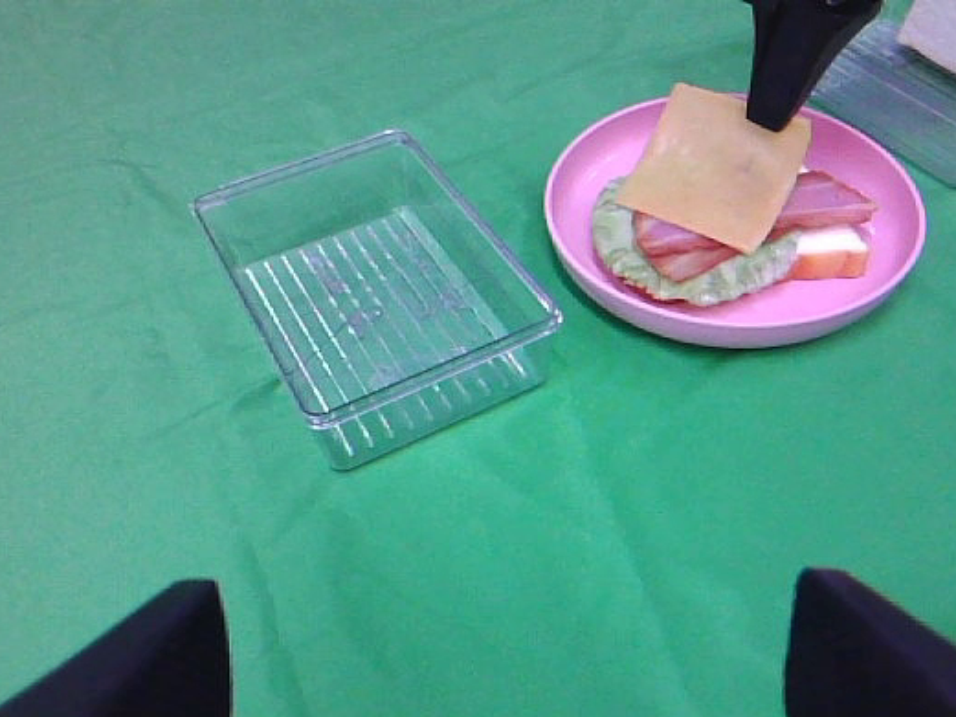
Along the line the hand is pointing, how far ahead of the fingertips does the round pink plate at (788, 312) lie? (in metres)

0.372

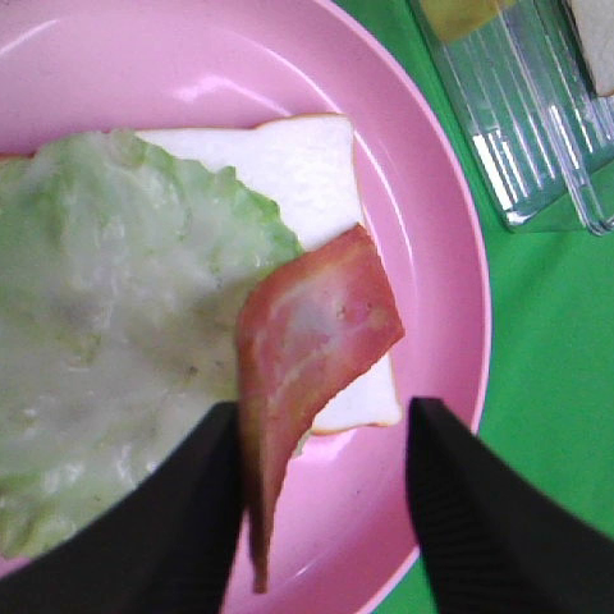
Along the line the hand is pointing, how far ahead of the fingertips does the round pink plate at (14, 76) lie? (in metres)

0.079

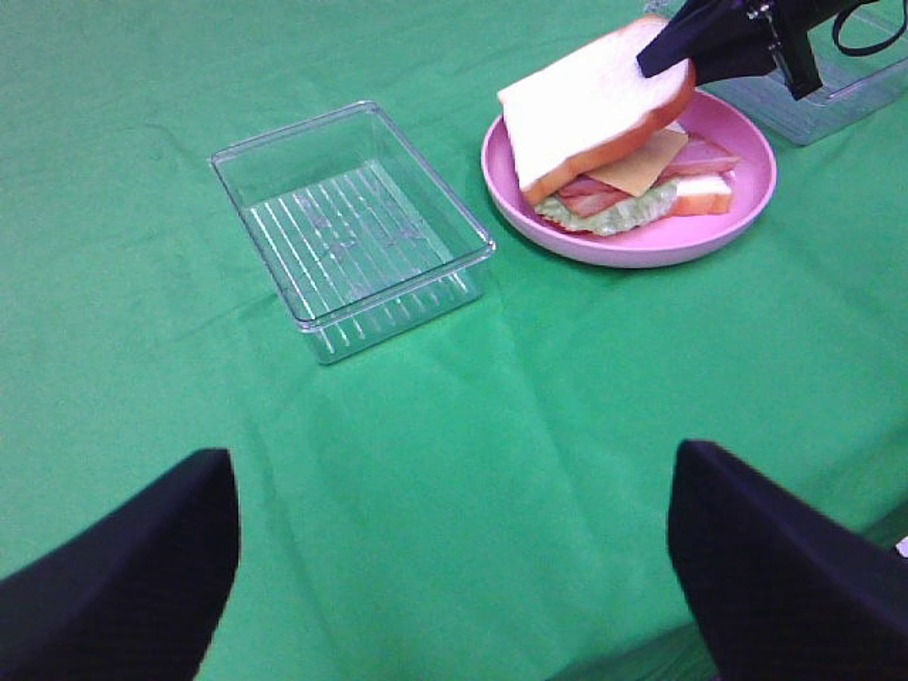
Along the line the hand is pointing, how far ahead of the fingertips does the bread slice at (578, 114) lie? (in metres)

0.392

